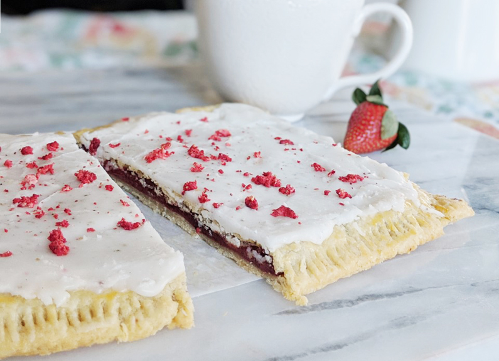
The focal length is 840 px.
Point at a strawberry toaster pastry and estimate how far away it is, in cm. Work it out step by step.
Pixel: (270, 191)
Opposite edges: (75, 135), (433, 238)
Apparent size = sqrt((433 - 75)**2 + (238 - 135)**2) = 373 px
Physical size ~ 17.7 cm
Distance = focal length * physical size / apparent size = 840 * 17.7 / 373 = 39.9 cm
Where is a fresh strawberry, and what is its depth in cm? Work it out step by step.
Pixel: (373, 125)
Opposite edges: (356, 89), (386, 150)
Apparent size = sqrt((386 - 356)**2 + (150 - 89)**2) = 68 px
Physical size ~ 3.9 cm
Distance = focal length * physical size / apparent size = 840 * 3.9 / 68 = 48.2 cm
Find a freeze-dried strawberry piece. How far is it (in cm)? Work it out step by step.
Pixel: (267, 180)
Opposite edges: (251, 178), (280, 181)
Apparent size = sqrt((280 - 251)**2 + (181 - 178)**2) = 29 px
Physical size ~ 1.4 cm
Distance = focal length * physical size / apparent size = 840 * 1.4 / 29 = 40.6 cm
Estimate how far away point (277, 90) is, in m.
0.514
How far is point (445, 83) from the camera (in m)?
0.620
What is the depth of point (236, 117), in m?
0.484
